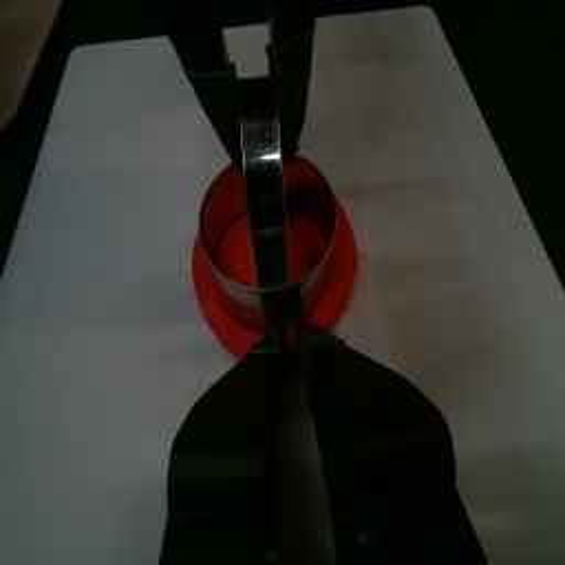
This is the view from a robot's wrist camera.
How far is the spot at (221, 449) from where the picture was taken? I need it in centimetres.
7.2 centimetres
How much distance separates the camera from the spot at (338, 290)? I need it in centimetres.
15.4 centimetres
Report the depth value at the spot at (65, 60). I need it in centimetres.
25.6 centimetres
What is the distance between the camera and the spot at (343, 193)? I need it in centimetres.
19.1 centimetres
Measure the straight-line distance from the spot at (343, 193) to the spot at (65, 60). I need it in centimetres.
22.5 centimetres
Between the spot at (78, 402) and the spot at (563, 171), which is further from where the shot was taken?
The spot at (563, 171)
